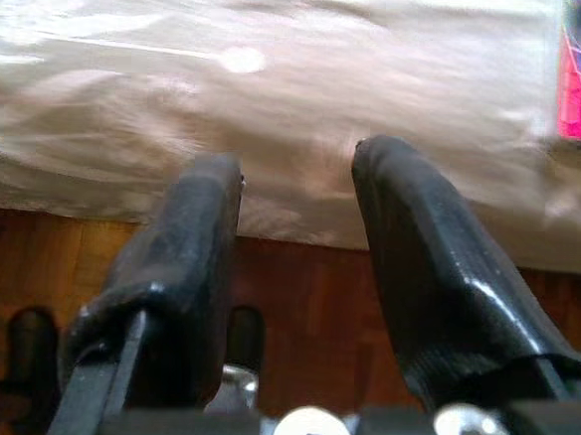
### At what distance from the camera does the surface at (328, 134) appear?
That's 305 mm.

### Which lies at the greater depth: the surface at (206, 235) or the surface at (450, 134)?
The farther one is the surface at (450, 134).

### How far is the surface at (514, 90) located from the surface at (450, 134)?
roughly 58 mm

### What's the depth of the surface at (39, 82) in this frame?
298 mm.

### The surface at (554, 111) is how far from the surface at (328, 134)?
About 173 mm.

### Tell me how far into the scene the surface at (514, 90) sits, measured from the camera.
It's about 298 mm away.

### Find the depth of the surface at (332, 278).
The camera is 719 mm from the surface at (332, 278).

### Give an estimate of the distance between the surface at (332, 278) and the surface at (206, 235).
About 671 mm.

